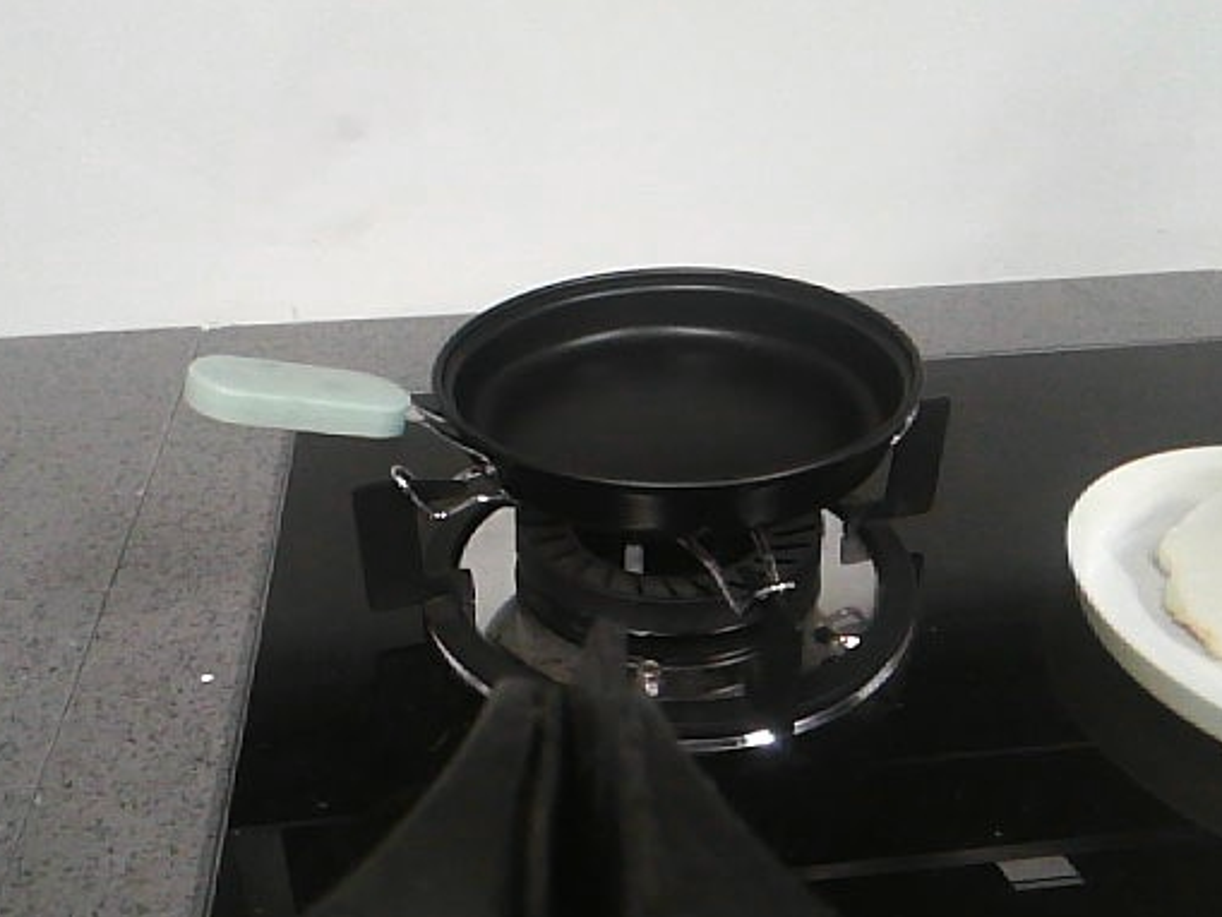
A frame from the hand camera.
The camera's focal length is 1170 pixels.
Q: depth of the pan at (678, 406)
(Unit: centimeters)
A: 43.5 cm.
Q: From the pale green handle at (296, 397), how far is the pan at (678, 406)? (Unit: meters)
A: 0.153 m.
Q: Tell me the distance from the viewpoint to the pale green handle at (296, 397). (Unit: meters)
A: 0.337 m.
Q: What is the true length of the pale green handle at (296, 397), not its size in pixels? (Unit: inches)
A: 2.5 in.
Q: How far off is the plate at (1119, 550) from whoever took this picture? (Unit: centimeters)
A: 43.6 cm.
